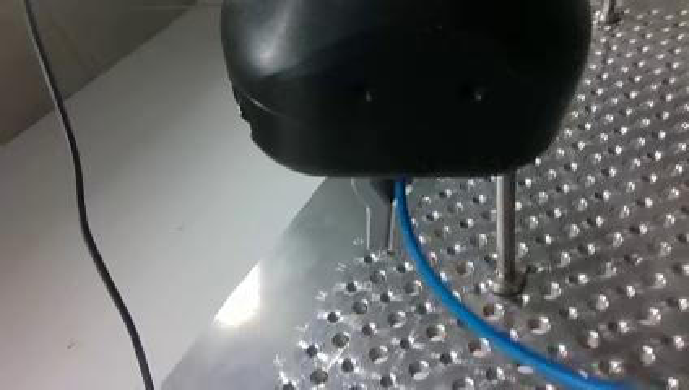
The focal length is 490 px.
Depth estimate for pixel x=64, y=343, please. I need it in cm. The depth is 121.3cm.
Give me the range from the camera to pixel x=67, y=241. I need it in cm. Close to 150.8cm.
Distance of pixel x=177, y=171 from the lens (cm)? Estimated at 164.5cm.
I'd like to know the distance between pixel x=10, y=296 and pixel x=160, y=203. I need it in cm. approx 47.0cm
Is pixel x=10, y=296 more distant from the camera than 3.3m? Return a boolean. false
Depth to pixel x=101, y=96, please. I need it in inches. Its depth is about 87.4in.
